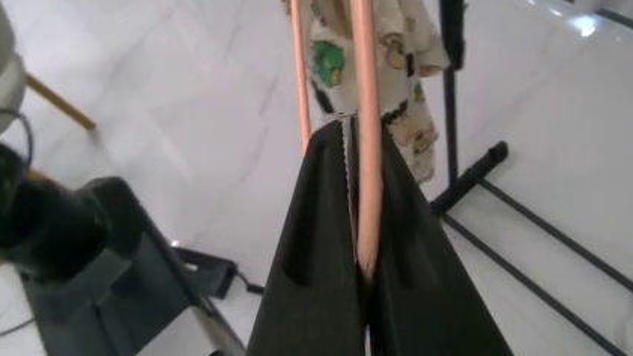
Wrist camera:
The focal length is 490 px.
> For the log: distance between the surface at [263, 110] and the surface at [533, 340], in feet? No need to be exact. Format: JSON
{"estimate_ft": 3}
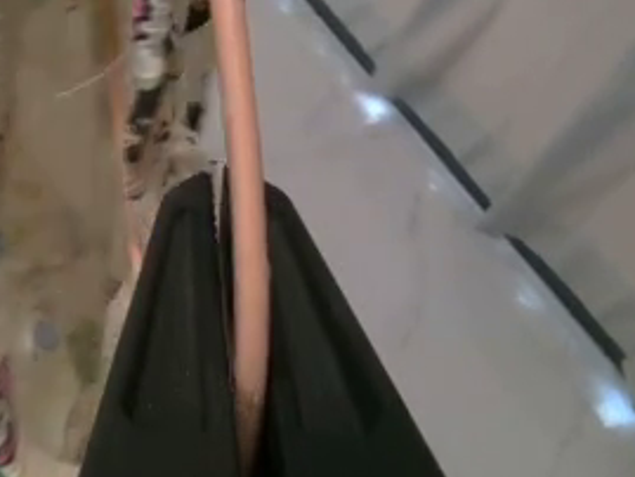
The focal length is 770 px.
> For the log: distance between the surface at [489, 109] and the surface at [430, 367], in feet? No need to be exact. Format: JSON
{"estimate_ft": 2}
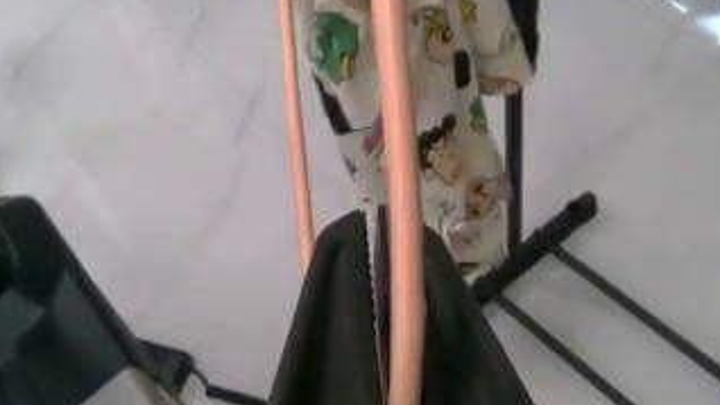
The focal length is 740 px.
> For the log: distance between the surface at [121, 32] and the surface at [112, 193], in feet? No need to be exact. Format: JSON
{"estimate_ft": 2}
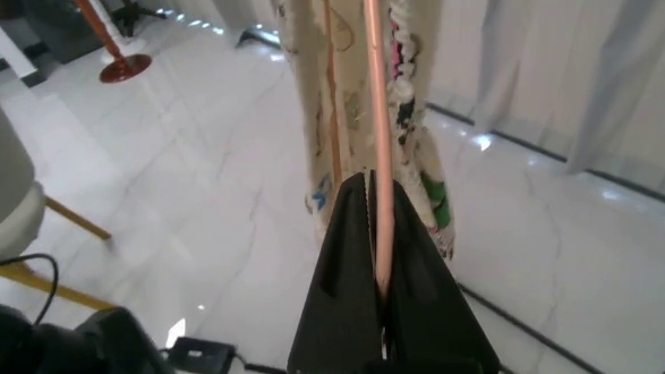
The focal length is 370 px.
> For the log: distance between the surface at [622, 120] and the surface at [164, 22], in feet? No need to be exact. Format: JSON
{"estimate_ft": 12}
